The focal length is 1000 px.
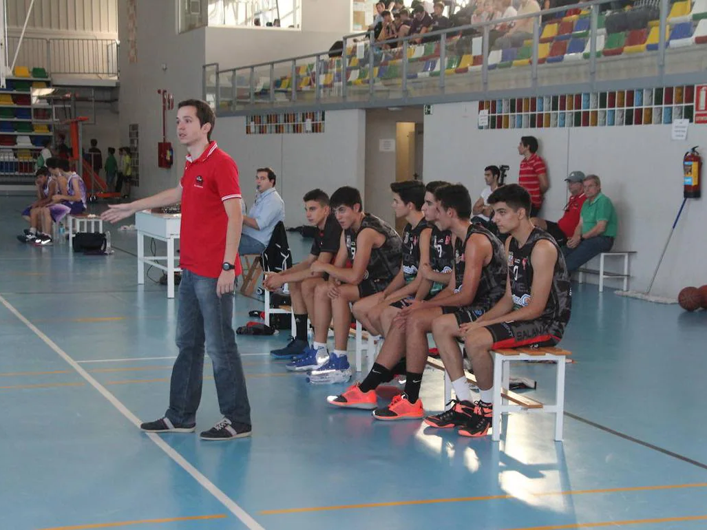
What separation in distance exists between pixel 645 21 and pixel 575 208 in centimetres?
237

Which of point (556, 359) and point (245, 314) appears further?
point (245, 314)

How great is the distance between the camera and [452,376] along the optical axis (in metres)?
5.93

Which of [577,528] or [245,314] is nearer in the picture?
[577,528]

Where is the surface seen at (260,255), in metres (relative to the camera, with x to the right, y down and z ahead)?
(-0.93, -0.09, 10.06)

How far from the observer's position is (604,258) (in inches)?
480

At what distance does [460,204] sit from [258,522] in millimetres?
2620

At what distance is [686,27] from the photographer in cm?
1093

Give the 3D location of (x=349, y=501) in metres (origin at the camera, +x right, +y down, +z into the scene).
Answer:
(-0.02, 1.08, 4.58)

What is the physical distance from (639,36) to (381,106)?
20.7 feet

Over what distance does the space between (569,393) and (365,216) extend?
1876mm

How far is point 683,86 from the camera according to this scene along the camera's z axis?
11.1 m

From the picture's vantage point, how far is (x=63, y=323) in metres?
9.33

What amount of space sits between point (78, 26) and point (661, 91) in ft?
83.7

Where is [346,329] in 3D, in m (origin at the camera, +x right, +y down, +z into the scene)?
(-0.05, 0.46, 7.16)

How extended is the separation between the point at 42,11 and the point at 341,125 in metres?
17.6

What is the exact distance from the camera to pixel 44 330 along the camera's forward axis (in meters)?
8.98

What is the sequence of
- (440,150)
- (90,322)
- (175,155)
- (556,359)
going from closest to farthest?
(556,359), (90,322), (440,150), (175,155)

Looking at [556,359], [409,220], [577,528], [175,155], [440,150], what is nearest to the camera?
[577,528]

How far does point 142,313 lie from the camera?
9957 mm

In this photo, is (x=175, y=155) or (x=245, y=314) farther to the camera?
(x=175, y=155)

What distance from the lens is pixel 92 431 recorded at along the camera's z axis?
5674 millimetres

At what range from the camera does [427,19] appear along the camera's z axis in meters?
17.4
